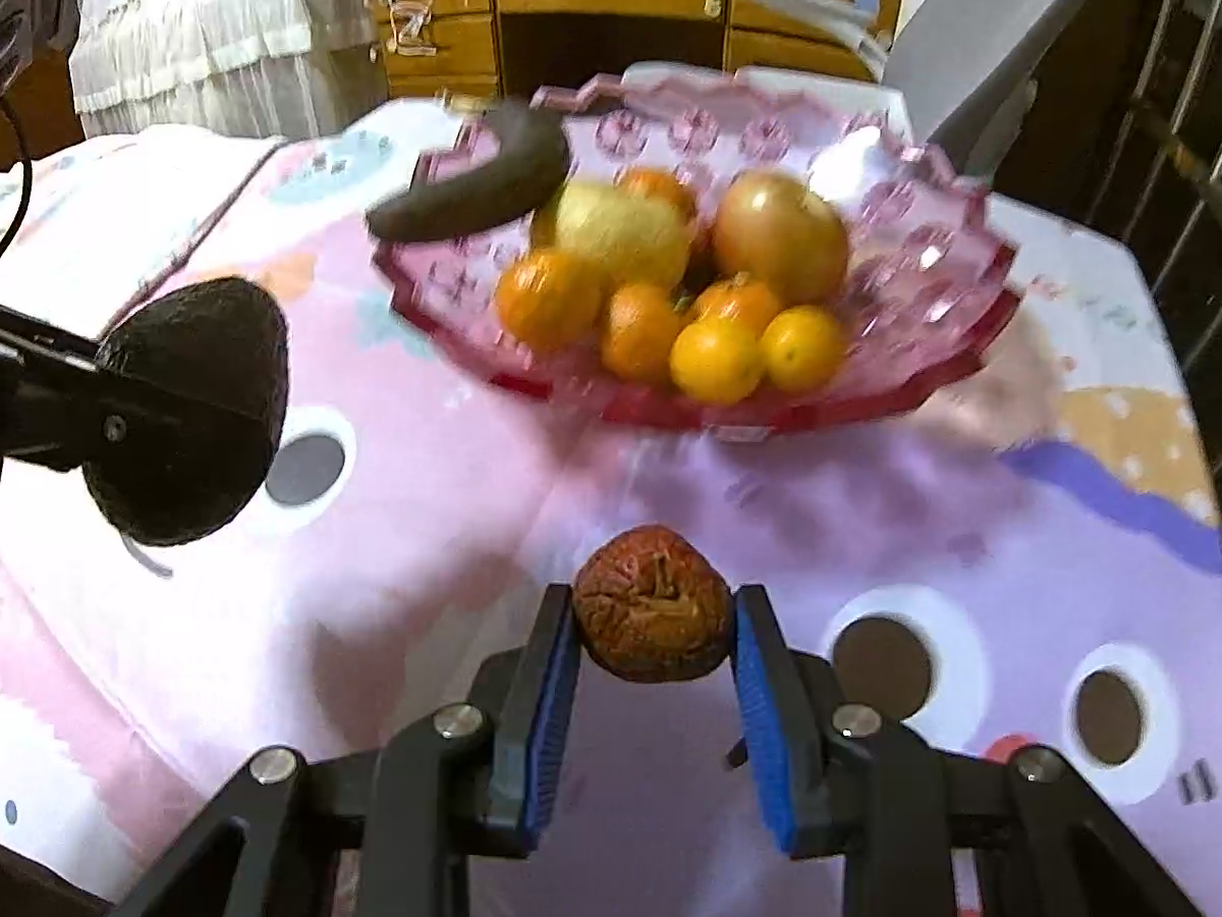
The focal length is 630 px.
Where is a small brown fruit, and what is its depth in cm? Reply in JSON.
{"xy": [654, 609], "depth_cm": 10.5}
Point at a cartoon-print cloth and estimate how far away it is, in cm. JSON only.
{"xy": [270, 613], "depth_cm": 20.0}
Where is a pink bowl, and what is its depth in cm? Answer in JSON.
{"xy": [926, 297], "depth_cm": 25.0}
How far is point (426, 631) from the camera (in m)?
0.200
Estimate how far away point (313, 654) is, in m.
0.192
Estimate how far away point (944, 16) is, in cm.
57.5
